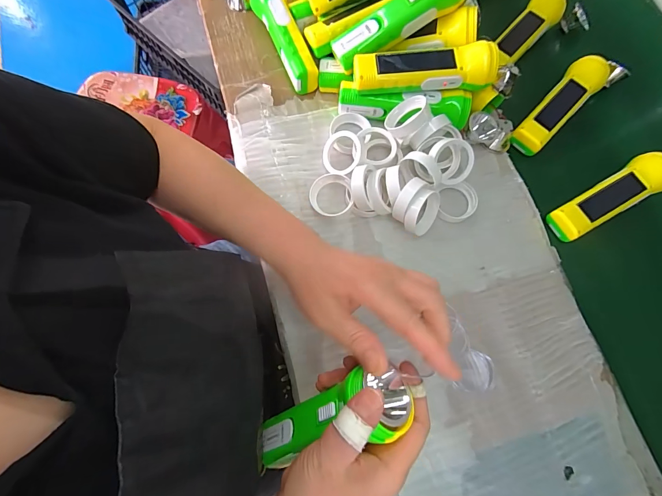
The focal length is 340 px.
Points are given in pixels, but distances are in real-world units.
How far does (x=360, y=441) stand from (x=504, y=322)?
24.2 centimetres

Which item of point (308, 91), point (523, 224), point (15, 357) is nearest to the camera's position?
point (15, 357)

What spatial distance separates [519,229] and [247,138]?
1.156 ft

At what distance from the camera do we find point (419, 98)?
0.39 m

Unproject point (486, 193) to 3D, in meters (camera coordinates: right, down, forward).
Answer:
(0.192, -0.067, 0.418)

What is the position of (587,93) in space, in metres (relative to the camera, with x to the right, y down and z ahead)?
(0.324, -0.196, 0.428)

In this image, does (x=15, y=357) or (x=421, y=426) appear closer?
(x=15, y=357)

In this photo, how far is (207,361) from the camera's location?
211 millimetres

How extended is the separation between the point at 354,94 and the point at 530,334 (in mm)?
341

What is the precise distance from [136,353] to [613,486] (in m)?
0.44

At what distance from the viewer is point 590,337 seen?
0.37 meters

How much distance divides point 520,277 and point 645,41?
464mm

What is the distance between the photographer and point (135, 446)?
157mm

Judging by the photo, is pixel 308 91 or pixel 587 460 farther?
pixel 308 91

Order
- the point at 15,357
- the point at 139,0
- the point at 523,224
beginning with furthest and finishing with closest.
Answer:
the point at 139,0, the point at 523,224, the point at 15,357

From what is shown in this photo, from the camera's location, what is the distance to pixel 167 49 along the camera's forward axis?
1.02 metres

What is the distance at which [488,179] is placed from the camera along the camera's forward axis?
42.4cm

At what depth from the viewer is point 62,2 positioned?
4.230 ft

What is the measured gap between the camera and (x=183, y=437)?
0.605ft

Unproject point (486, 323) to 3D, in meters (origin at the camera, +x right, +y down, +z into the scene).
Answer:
(0.170, 0.083, 0.371)

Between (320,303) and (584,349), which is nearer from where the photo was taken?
(320,303)

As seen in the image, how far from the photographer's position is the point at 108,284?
0.572 feet

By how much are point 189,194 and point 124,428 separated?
0.20m
